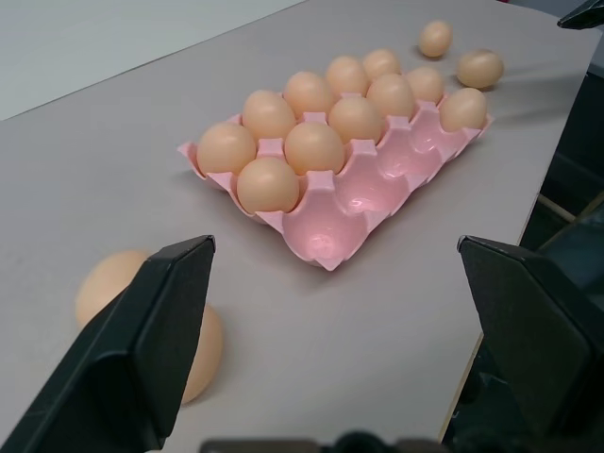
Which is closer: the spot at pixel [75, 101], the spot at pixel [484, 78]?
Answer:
The spot at pixel [75, 101]
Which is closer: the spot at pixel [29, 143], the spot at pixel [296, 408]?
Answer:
The spot at pixel [296, 408]
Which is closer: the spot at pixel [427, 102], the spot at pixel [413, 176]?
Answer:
The spot at pixel [413, 176]
